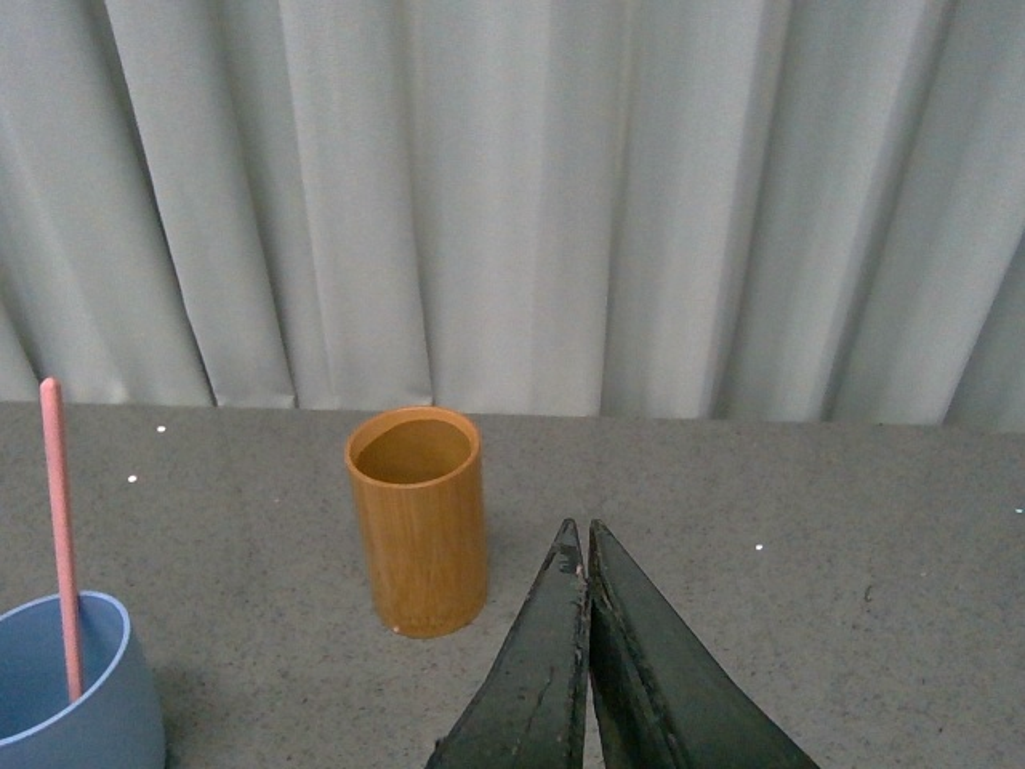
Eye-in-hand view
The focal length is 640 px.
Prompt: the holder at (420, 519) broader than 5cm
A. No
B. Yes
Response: B.

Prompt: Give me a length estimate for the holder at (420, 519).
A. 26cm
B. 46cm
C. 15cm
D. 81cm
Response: C.

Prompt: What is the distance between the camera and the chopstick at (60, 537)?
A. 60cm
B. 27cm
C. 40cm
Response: B.

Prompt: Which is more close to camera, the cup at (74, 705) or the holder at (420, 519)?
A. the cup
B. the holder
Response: A.

